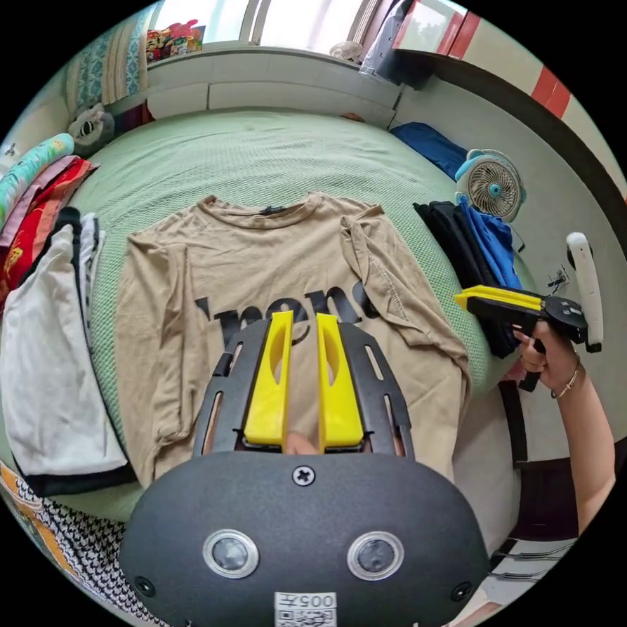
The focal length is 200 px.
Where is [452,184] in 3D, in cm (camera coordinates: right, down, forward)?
(72.9, -68.7, 76.0)

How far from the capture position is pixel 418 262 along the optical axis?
0.356 meters

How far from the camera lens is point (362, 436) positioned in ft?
0.203

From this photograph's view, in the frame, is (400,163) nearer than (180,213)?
No

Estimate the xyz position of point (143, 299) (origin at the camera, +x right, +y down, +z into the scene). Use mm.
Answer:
(-232, -23, 210)

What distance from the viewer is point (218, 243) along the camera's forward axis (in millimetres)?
279

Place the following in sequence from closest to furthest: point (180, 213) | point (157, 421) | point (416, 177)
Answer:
point (157, 421) → point (180, 213) → point (416, 177)

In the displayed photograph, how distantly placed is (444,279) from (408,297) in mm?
136

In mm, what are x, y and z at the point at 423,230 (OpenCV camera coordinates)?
(264, -202, 414)

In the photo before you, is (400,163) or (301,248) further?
(400,163)

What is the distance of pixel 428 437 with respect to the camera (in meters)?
0.224

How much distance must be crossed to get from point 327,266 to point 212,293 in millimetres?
177

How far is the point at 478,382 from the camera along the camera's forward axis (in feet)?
0.960

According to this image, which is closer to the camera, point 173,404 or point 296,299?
point 173,404

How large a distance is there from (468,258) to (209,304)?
1.570 ft

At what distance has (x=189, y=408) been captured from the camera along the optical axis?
18.4 cm

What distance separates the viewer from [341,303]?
28.7 centimetres

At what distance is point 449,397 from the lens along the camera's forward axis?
257 mm

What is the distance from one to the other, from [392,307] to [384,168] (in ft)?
1.861

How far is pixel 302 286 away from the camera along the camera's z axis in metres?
0.284

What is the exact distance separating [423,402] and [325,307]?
0.202 meters

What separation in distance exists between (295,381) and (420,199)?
623 mm

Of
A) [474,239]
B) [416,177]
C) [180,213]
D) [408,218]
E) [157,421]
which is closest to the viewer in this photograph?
[157,421]
